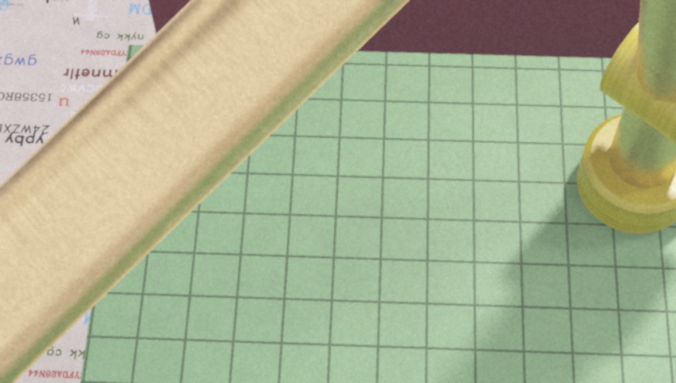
Relative to the camera, pixel <68, 324> sits at a depth of 36.8 centimeters.
Looking at pixel <40, 86> and pixel <437, 318>, the camera sits closer to pixel <437, 318>.
The real-world distance between pixel <437, 318> and pixel <131, 239> is approximately 46.0 centimeters.
Between pixel <269, 19> and pixel <310, 119>, the object deeper in the scene is pixel <310, 119>.
Judging by eye, pixel <131, 239> is 35.9 centimeters from the camera.
